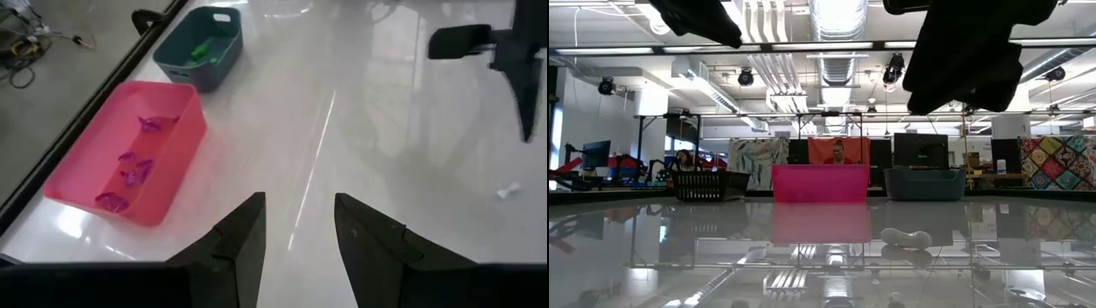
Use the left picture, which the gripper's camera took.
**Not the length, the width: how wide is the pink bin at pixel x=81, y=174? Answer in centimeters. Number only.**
13.7

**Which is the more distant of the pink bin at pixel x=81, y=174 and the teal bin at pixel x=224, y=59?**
teal bin

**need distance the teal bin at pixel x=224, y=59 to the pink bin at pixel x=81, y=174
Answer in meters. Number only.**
0.257

